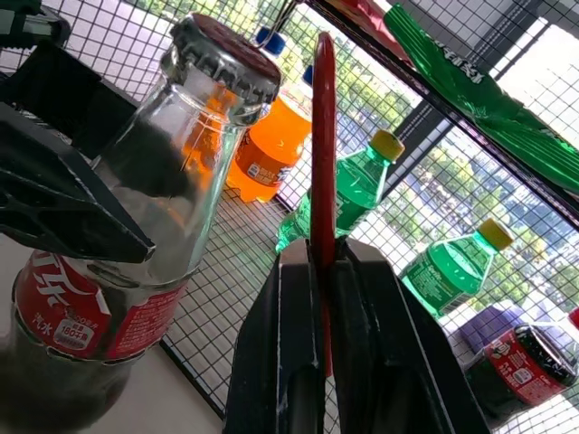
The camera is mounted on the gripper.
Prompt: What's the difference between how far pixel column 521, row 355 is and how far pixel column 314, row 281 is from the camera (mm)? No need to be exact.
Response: 237 millimetres.

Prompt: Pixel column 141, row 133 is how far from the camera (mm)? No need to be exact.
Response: 109 millimetres.

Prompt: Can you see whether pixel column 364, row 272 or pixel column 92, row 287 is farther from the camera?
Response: Pixel column 92, row 287.

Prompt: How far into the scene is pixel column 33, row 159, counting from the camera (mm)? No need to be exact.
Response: 80 millimetres.

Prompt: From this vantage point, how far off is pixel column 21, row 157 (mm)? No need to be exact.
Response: 80 millimetres.

